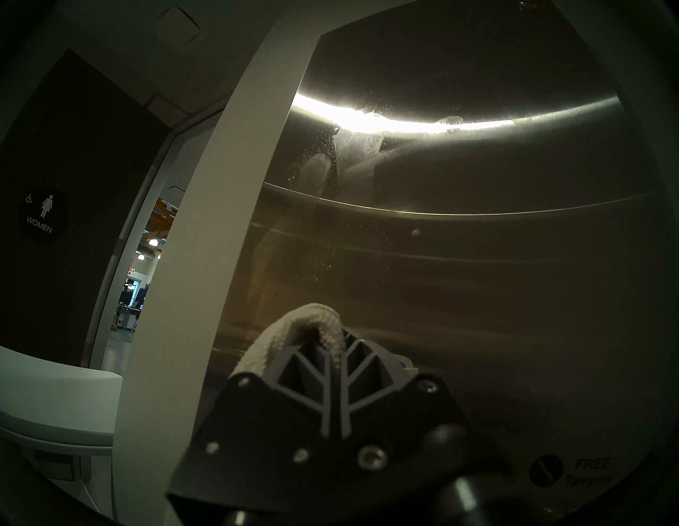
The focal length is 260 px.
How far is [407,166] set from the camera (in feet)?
0.580

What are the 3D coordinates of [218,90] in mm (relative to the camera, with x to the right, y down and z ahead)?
(-717, -1052, 1441)

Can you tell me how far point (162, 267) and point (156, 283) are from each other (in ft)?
0.097

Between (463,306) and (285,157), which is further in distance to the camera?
(285,157)

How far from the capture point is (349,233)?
18.1cm

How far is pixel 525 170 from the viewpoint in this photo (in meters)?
0.135

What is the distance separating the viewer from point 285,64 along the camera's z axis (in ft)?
1.553

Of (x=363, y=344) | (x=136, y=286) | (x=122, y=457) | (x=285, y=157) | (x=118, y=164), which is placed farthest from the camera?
(x=136, y=286)

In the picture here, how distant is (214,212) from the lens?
1.267ft

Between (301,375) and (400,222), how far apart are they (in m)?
0.116

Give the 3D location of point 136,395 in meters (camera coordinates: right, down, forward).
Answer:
(-0.298, 0.203, 0.334)

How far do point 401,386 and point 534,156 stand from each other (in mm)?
153

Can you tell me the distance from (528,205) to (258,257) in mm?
195

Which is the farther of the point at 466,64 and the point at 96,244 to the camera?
the point at 96,244

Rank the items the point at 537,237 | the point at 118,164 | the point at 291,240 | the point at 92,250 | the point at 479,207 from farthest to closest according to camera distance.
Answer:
the point at 118,164 > the point at 92,250 > the point at 291,240 > the point at 479,207 > the point at 537,237

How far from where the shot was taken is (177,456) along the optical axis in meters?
0.252

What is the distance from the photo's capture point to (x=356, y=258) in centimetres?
17.1

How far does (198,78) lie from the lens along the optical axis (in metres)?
1.506

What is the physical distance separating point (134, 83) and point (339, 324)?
7.164ft

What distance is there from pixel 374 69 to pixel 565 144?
19.1 cm

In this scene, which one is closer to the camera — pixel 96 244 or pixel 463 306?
pixel 463 306

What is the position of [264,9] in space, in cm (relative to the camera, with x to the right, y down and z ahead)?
(-35.8, -126.7, 106.9)

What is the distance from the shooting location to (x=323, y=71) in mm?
282
